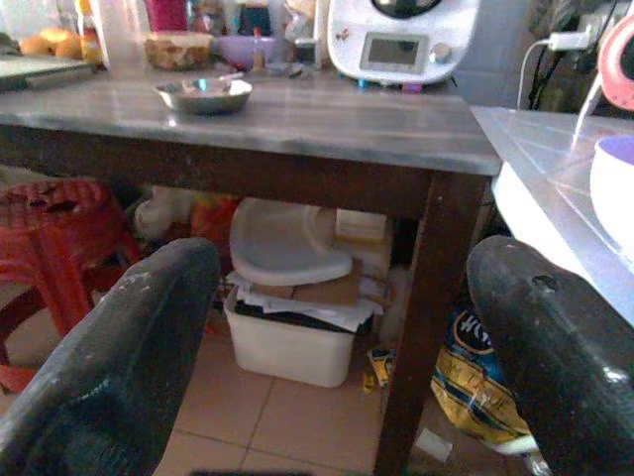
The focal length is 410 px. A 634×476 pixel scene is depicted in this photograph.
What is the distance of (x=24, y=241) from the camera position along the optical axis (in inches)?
28.51

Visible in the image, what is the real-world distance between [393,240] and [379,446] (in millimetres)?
531

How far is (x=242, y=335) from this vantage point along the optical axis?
2.998 ft

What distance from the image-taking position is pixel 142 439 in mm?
63

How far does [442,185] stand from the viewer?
446 mm

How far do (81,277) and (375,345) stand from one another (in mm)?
682

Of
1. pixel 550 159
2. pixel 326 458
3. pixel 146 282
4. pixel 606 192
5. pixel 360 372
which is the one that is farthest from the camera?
pixel 360 372

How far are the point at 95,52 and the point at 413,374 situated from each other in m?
0.863

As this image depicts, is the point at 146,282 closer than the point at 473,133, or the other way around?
the point at 146,282

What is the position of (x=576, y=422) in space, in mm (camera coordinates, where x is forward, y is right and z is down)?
(61, 39, 29)

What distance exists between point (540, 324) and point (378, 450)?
0.753 metres

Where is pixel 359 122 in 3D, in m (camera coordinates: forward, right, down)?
(0.524, 0.050, -0.147)

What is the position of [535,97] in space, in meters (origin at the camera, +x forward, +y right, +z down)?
(0.841, 0.451, -0.290)

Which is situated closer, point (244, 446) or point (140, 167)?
point (140, 167)

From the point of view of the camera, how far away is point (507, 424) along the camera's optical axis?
0.773 m

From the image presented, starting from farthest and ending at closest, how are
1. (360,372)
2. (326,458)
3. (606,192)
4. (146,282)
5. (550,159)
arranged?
1. (360,372)
2. (326,458)
3. (550,159)
4. (606,192)
5. (146,282)

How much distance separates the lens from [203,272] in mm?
88

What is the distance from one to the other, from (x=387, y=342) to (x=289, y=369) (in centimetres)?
25.4

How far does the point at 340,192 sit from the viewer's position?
486 millimetres

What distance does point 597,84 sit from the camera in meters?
0.622

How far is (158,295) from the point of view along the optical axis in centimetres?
6.8

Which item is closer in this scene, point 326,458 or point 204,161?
point 204,161
